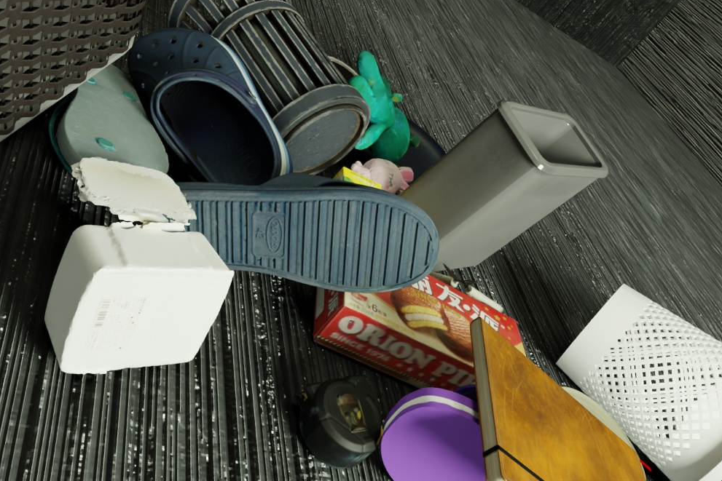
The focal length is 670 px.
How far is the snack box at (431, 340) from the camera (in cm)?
69.3
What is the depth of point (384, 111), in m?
0.854
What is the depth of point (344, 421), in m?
0.532
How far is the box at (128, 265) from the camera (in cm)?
49.7
